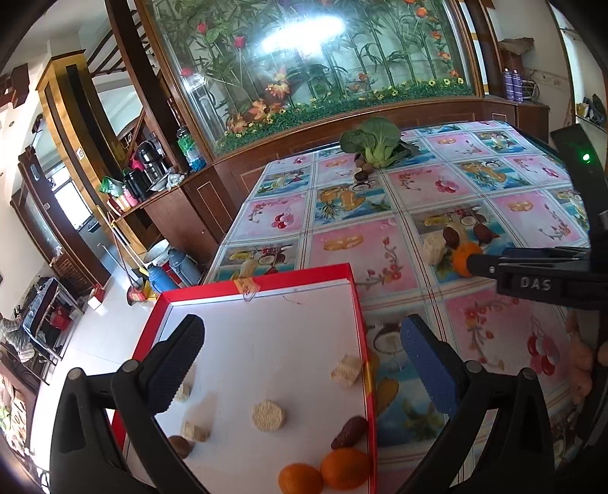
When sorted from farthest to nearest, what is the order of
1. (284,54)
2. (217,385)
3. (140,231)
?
(140,231), (284,54), (217,385)

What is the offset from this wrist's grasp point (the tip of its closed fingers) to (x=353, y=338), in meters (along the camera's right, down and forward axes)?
(0.045, 0.041, 0.056)

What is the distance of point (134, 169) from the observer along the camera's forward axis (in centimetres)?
118.7

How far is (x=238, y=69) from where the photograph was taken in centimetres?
95.1

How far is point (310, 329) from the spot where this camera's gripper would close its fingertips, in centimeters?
8.6

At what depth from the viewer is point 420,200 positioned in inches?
11.83

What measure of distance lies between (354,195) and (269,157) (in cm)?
98.0

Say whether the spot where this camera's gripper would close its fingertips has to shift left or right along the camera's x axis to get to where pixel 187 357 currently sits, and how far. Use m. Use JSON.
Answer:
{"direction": "left", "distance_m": 0.047}

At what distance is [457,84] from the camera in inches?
33.47

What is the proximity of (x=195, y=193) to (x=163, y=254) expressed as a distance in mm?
527

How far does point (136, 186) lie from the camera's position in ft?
3.924

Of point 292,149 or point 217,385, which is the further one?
point 292,149

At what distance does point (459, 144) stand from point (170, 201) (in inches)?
56.40

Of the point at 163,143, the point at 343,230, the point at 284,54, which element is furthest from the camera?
the point at 163,143

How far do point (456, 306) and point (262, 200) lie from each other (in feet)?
1.276

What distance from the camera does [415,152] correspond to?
385 millimetres

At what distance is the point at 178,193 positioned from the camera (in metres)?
1.203

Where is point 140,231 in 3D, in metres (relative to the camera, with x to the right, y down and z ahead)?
(-1.321, -0.156, 1.587)

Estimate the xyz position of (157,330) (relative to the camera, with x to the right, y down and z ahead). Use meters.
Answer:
(-0.182, 0.101, 0.244)

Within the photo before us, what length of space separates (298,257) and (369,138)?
10.55 inches

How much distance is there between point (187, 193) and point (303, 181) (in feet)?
3.357

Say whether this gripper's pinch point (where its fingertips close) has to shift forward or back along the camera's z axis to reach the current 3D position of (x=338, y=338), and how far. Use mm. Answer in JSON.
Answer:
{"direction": "forward", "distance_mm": 61}

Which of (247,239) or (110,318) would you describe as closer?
(247,239)

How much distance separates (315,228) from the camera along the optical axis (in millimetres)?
333

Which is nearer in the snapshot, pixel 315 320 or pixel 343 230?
pixel 315 320

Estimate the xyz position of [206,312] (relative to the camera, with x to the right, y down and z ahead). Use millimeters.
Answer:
(-114, 75, 257)

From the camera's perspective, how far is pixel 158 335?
0.241 m
